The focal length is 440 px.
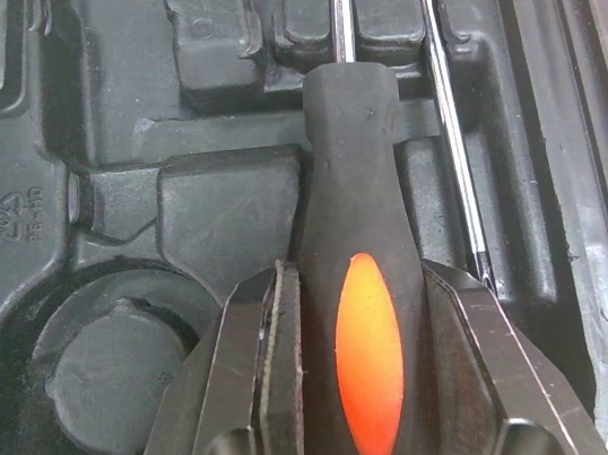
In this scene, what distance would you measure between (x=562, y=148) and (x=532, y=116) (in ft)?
0.034

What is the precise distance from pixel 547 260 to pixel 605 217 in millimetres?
17

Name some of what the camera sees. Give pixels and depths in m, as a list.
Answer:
- screwdriver [368,333]: 0.074 m

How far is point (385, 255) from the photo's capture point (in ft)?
0.263

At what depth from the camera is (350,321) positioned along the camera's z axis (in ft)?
0.247

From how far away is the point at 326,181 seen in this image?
0.088m

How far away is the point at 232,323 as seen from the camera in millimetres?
72

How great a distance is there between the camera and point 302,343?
0.264 feet

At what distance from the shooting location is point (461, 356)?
2.71 inches

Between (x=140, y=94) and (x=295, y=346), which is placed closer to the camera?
(x=295, y=346)

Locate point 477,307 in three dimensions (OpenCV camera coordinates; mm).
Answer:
(30, 14, 75)

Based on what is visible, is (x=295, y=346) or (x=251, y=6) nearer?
(x=295, y=346)

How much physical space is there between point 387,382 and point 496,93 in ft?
0.264

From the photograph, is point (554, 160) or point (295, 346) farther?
point (554, 160)

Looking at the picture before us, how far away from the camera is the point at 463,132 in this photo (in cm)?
11.5

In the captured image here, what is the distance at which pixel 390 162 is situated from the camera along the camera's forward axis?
88mm

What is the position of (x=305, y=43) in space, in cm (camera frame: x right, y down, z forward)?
(0.0, -4.9, 11.8)

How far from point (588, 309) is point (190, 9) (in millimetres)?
122
